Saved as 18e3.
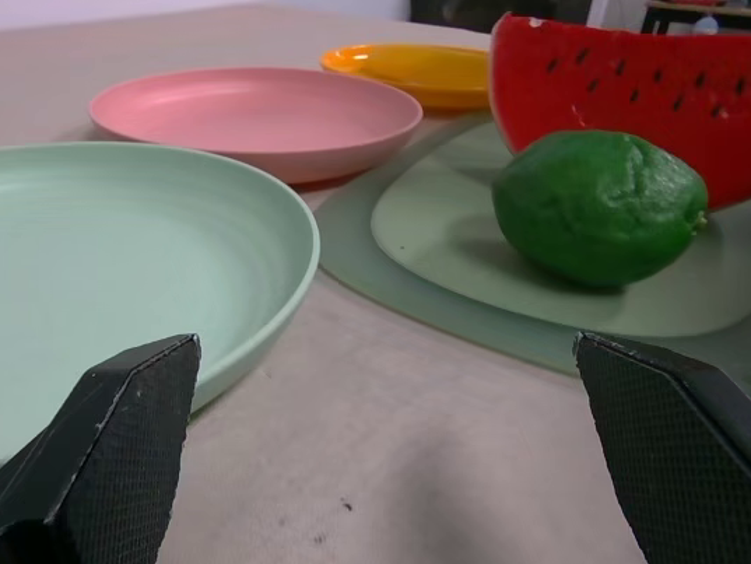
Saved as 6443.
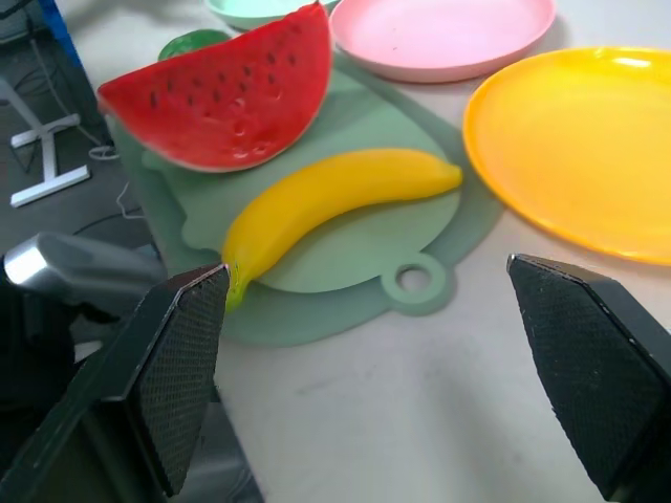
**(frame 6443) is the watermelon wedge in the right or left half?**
left

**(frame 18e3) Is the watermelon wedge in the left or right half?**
right

